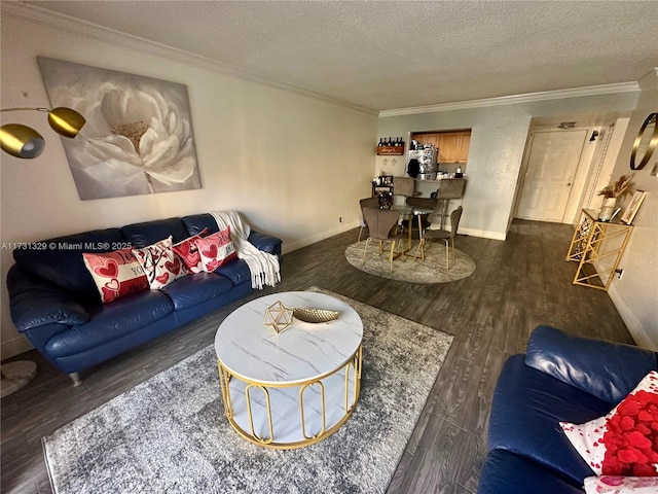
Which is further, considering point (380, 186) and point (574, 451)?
point (380, 186)

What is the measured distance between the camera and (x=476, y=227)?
5219mm

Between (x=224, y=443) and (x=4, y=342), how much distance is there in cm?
212

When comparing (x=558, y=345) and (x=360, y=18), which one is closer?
(x=558, y=345)

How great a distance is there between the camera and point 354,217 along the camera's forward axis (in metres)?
5.89

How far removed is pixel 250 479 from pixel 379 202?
4.51 m

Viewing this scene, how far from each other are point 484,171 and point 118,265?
5.57 metres

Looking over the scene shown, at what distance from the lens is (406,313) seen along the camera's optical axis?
2668 mm

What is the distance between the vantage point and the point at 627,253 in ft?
9.63

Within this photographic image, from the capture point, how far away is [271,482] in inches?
50.0

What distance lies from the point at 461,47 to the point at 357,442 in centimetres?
322

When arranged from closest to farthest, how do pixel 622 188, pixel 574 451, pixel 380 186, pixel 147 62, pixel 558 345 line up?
pixel 574 451, pixel 558 345, pixel 147 62, pixel 622 188, pixel 380 186

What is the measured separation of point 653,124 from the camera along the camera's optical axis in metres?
2.93

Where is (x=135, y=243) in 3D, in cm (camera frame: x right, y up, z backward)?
(-180, 3, -244)

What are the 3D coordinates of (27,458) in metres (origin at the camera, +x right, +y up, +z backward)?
(-1.60, -1.12, -1.40)

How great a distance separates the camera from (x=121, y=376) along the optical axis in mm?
1920

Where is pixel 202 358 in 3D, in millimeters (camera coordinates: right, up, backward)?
(-992, -871, -2057)

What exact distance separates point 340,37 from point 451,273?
296 centimetres

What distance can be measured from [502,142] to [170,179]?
5140mm

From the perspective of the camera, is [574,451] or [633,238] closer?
[574,451]

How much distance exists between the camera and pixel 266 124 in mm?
3615

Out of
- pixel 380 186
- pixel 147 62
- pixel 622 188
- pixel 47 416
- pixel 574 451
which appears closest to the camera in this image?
pixel 574 451

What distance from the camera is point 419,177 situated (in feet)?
17.9
